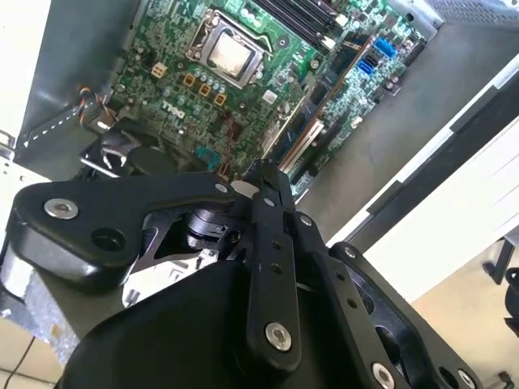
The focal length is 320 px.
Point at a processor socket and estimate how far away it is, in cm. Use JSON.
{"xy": [224, 46], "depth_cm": 31.5}
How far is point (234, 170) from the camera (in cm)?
39.3
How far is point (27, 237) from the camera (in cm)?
6.4
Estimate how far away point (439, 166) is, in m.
0.212
